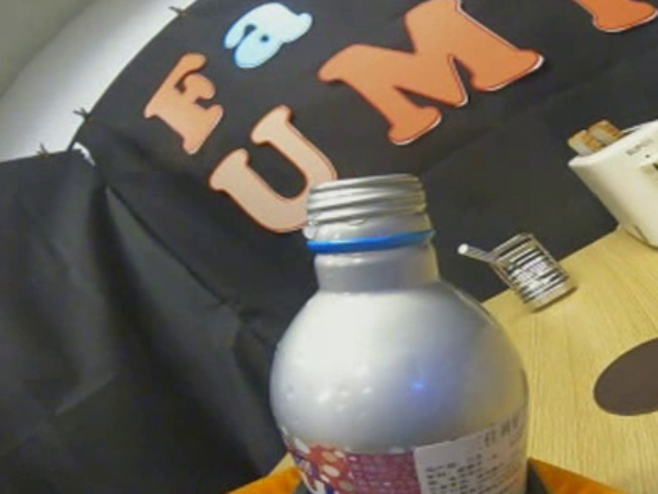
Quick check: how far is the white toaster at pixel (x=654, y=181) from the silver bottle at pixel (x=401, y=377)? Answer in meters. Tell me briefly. About 0.498 meters apart.
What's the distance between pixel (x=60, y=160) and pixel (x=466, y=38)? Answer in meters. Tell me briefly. Roughly 1.248 meters in a straight line.
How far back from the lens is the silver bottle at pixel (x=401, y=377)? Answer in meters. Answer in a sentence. It's roughly 0.091 meters from the lens.
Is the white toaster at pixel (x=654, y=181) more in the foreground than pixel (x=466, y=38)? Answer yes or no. yes
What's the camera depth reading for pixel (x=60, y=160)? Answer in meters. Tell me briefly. Around 1.292 meters.
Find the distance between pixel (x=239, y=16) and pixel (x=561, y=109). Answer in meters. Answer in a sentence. My estimate is 0.814 meters.
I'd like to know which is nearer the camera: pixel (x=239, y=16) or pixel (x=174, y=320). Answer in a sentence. That would be pixel (x=239, y=16).
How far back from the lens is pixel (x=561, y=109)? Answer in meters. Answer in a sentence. It's roughly 0.761 meters from the lens.
